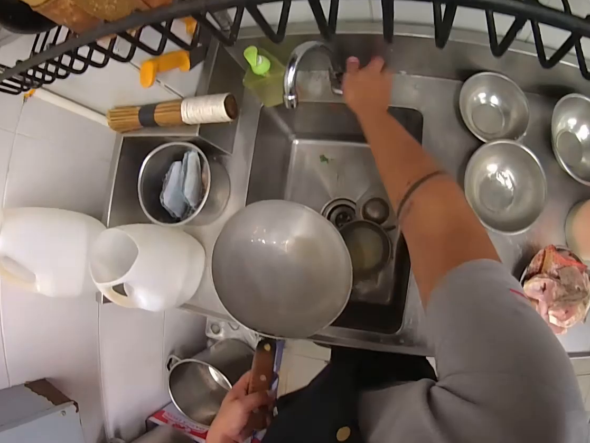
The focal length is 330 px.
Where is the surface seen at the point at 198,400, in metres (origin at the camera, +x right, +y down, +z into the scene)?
(-0.357, 0.666, 1.039)

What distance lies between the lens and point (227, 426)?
430mm

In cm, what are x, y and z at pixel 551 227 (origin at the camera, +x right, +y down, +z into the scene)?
(52.6, 1.8, 51.9)

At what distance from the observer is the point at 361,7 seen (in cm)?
52.5

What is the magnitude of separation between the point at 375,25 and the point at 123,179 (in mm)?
592

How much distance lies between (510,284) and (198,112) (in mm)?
510

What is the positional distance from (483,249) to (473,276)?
0.287ft

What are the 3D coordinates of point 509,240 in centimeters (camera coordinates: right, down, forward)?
(42.8, 4.2, 55.1)

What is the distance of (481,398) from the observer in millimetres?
156

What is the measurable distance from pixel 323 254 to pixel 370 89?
0.345m

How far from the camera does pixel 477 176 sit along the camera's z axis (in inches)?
21.49

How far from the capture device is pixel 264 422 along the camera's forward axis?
465 mm

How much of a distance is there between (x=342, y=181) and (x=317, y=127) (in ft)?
0.565

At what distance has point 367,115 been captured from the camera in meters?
0.472

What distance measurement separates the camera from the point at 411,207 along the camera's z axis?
15.22 inches

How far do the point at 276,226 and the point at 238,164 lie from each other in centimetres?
15.9

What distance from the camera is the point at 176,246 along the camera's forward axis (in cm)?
58.7

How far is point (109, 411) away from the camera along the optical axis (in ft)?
2.501
